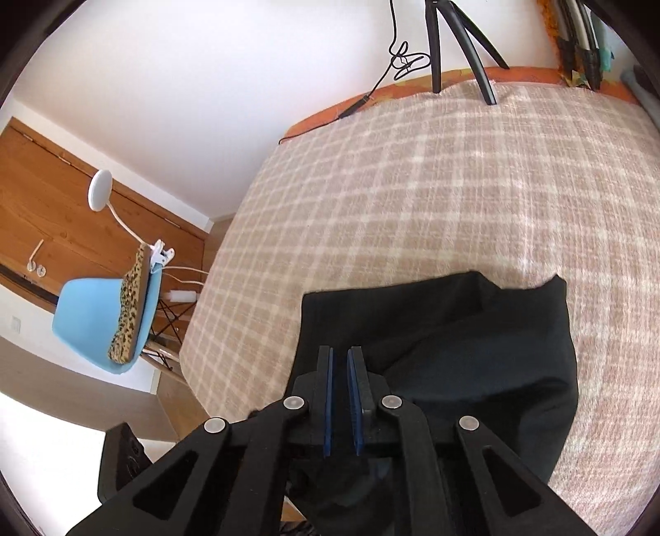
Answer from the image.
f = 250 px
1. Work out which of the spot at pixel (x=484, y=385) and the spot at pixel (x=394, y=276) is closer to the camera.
The spot at pixel (x=484, y=385) and the spot at pixel (x=394, y=276) differ in depth, and the closer of them is the spot at pixel (x=484, y=385).
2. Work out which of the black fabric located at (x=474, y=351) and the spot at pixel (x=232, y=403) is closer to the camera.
The black fabric located at (x=474, y=351) and the spot at pixel (x=232, y=403) differ in depth, and the closer of them is the black fabric located at (x=474, y=351).
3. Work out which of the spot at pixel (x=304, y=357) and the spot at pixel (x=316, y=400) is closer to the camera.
The spot at pixel (x=304, y=357) and the spot at pixel (x=316, y=400) differ in depth, and the closer of them is the spot at pixel (x=316, y=400).
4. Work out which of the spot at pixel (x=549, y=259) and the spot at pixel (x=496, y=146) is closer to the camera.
The spot at pixel (x=549, y=259) and the spot at pixel (x=496, y=146) differ in depth, and the closer of them is the spot at pixel (x=549, y=259).
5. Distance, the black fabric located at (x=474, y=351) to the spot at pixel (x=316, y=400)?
The direct distance between the black fabric located at (x=474, y=351) and the spot at pixel (x=316, y=400) works out to 101 mm.
